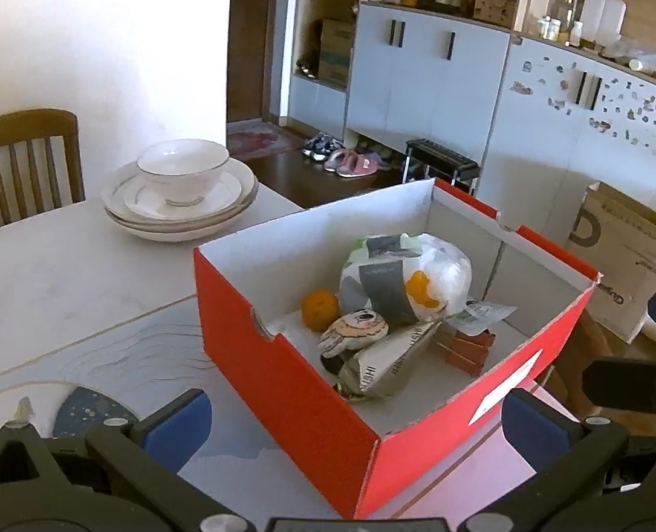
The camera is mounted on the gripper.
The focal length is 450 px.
<question>Work out whether the point at (6,166) or the red cardboard box at (296,390) is the more distant one.</question>
<answer>point at (6,166)</answer>
<question>Tell me how far into the scene the blue-patterned mat at (78,402) sits, measured from the camera. Answer in m.</question>
<answer>0.308</answer>
<question>How far is the point at (531,88) from me, looking through this camera? Answer in m.</question>
<answer>1.652</answer>
<question>Find which of the floor at (314,176) and the crumpled paper carton at (393,366) lies farther from the camera.</question>
<answer>floor</answer>
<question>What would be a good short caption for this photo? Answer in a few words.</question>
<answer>Open box of items on a table</answer>
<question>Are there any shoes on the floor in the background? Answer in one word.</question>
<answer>Yes</answer>
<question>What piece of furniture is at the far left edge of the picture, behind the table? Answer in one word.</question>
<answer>Chair</answer>
